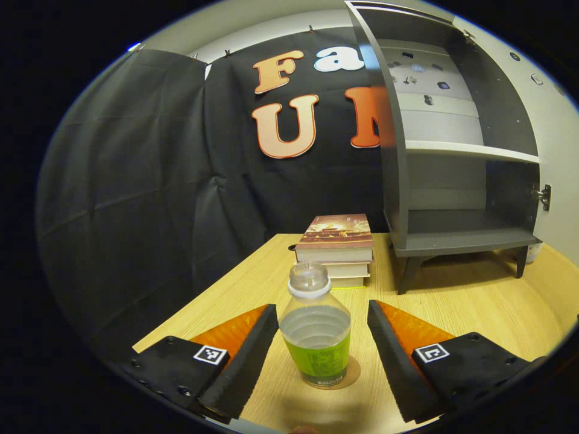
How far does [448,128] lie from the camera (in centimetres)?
39.5

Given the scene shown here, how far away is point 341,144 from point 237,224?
0.659 metres

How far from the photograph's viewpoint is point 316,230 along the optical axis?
1.712 feet

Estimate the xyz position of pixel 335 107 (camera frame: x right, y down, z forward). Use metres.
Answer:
(0.166, -0.513, 0.657)

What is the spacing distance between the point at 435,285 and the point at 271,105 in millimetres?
972

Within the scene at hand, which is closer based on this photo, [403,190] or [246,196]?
[403,190]

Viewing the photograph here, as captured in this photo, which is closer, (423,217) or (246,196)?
(423,217)

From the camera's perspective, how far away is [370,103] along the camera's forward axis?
57.4cm

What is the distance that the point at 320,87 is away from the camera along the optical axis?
655mm

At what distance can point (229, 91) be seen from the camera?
2.640 feet

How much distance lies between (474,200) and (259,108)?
0.985 meters

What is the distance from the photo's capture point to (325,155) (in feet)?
2.395

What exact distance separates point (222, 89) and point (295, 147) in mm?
625

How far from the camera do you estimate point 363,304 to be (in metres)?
0.336

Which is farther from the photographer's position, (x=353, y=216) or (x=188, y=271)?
(x=188, y=271)

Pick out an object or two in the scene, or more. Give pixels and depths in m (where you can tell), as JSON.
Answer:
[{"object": "pale wooden worktop", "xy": [467, 301], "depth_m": 0.225}, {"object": "coaster", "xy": [352, 375]}, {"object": "bottle", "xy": [316, 337]}, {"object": "cabinet", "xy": [455, 150], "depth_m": 0.211}]

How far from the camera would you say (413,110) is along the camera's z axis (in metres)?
0.431

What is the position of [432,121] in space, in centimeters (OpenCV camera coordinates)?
(43.7, -35.6, 41.3)
